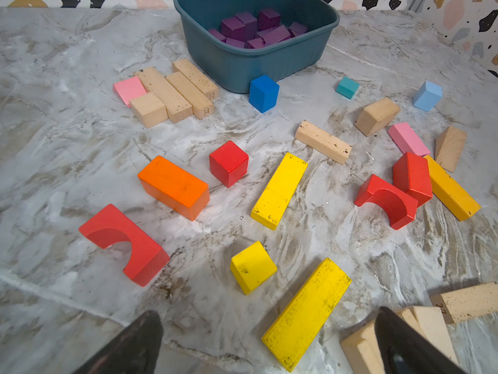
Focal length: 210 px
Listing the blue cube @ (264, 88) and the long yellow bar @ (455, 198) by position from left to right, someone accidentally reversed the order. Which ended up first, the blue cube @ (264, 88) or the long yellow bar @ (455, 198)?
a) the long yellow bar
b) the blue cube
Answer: a
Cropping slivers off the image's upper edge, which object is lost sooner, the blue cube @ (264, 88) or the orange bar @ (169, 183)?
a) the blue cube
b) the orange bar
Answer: a
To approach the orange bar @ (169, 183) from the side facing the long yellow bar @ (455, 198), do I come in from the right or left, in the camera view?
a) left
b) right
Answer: b
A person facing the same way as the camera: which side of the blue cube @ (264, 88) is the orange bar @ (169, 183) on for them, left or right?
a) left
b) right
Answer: a
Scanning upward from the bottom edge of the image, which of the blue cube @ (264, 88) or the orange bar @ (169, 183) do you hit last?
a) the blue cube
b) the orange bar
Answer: a
